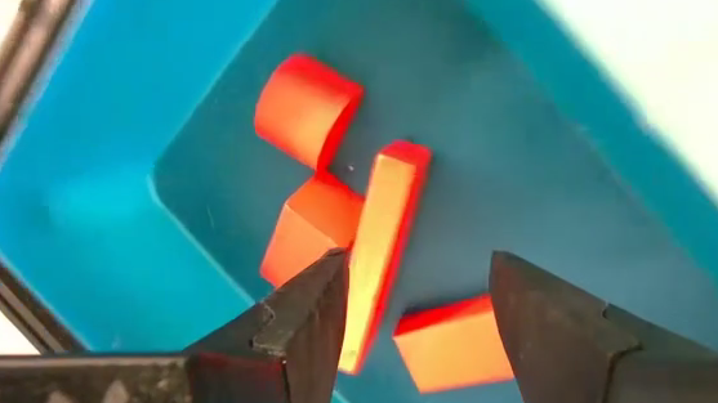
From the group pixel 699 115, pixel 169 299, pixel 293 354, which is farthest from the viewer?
pixel 169 299

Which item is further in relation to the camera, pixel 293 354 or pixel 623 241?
pixel 623 241

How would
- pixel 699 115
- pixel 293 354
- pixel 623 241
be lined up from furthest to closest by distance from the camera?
pixel 623 241 > pixel 699 115 > pixel 293 354

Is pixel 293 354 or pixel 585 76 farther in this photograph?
pixel 585 76

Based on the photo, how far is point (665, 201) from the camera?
139 millimetres

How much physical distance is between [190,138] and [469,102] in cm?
12.9

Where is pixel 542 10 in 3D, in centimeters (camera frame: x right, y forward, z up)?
(6.1, 13.4, 6.4)

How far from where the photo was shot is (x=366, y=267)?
0.157 meters

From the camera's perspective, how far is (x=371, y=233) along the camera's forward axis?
0.502ft

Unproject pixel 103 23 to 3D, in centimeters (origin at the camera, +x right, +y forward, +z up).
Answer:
(-7.4, 12.3, 5.2)

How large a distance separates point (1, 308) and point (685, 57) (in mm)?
383

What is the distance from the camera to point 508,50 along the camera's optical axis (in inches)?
5.65

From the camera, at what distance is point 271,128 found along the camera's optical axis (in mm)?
163

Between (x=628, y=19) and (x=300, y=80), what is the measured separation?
0.113 meters

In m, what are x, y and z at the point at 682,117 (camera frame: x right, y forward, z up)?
(0.108, 0.132, 0.028)

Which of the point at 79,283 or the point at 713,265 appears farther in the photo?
the point at 79,283

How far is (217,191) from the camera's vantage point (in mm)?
203

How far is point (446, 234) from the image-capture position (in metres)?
0.173

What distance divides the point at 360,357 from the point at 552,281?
0.107 meters

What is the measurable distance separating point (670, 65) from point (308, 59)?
0.125m

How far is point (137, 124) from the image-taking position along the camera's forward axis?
0.173m

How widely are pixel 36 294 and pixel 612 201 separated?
0.214 meters

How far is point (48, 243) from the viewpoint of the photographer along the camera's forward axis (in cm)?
16.6
